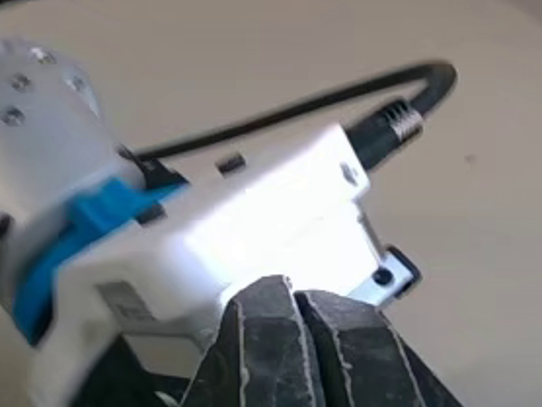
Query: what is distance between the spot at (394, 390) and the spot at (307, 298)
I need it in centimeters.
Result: Best guess: 2 cm.
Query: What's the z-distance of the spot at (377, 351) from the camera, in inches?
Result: Looks like 3 in.
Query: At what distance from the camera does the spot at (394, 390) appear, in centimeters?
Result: 7 cm.
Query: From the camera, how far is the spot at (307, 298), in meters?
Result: I'd estimate 0.08 m.
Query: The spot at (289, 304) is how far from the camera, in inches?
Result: Around 3 in.
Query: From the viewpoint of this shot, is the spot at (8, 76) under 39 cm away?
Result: yes
